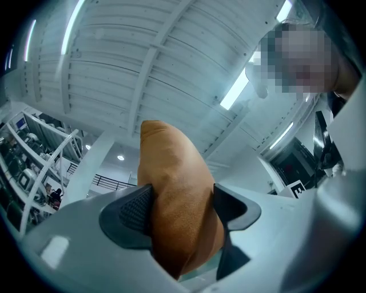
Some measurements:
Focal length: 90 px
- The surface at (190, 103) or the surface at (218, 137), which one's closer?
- The surface at (190, 103).
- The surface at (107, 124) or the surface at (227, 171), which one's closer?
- The surface at (107, 124).
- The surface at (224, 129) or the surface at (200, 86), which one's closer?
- The surface at (200, 86).
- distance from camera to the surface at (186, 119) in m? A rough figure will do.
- 1.7m.
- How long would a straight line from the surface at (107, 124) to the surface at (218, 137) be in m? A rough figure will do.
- 2.7m.
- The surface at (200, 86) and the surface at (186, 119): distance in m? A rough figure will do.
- 0.7m.
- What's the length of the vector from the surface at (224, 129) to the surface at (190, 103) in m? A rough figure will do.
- 1.1m.
